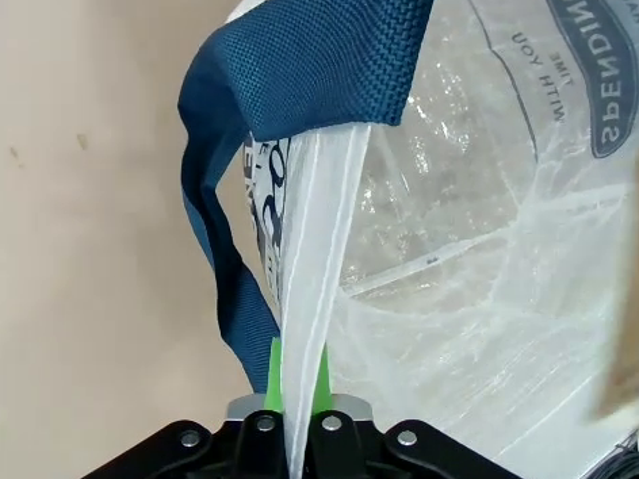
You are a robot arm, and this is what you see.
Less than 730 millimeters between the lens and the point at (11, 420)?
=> Yes.
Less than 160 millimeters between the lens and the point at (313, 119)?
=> Yes.
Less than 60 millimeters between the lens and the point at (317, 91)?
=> No.
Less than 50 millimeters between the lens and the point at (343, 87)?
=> No.
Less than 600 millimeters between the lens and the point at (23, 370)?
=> Yes.
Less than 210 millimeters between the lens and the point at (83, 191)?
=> No.
